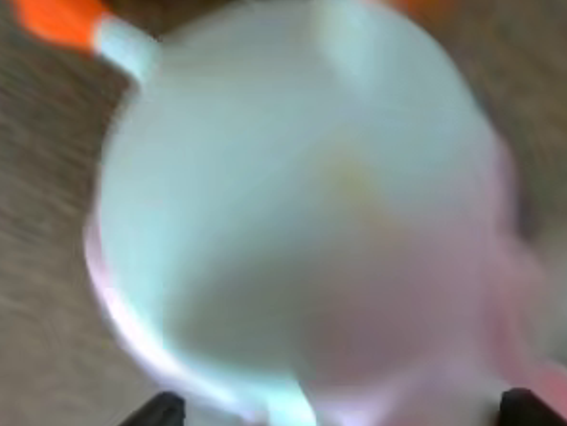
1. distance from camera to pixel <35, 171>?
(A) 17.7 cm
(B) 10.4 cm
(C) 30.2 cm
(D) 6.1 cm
(B) 10.4 cm
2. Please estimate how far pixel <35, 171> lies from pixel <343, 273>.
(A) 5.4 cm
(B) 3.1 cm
(A) 5.4 cm
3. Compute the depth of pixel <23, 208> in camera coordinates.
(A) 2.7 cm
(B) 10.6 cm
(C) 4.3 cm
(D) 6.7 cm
(B) 10.6 cm
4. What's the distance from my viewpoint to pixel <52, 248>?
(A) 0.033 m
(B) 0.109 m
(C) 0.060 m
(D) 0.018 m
(B) 0.109 m
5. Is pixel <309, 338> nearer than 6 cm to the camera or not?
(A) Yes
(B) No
(B) No
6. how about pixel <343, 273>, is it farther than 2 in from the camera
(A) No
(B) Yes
(B) Yes
